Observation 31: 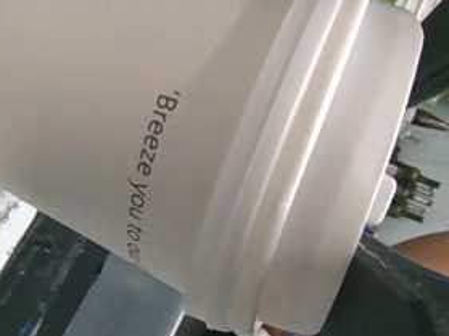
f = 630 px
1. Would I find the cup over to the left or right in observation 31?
Left.
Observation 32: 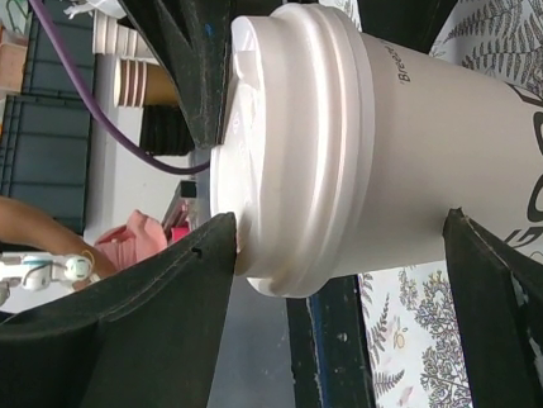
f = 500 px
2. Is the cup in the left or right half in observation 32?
Right.
